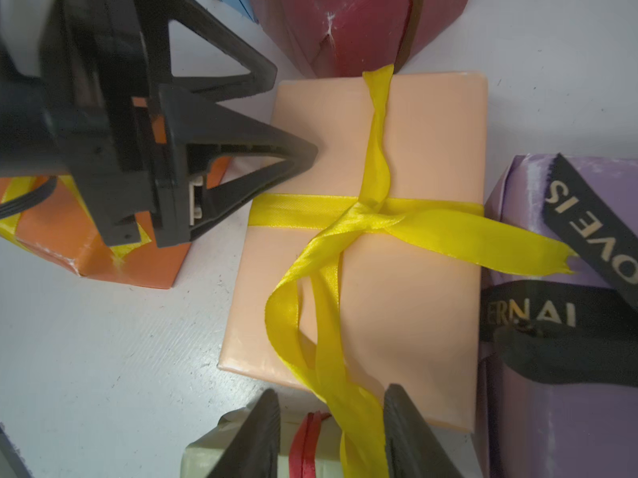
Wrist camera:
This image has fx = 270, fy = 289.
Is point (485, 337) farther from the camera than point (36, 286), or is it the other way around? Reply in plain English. Point (36, 286) is the more distant one.
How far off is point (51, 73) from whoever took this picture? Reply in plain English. Depth: 7.1 cm.
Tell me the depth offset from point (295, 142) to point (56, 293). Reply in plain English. The gap is 9.2 cm.
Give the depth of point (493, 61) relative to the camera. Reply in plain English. The camera is 23.1 cm from point (493, 61).
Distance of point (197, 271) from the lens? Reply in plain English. It's roughly 21.9 cm from the lens.
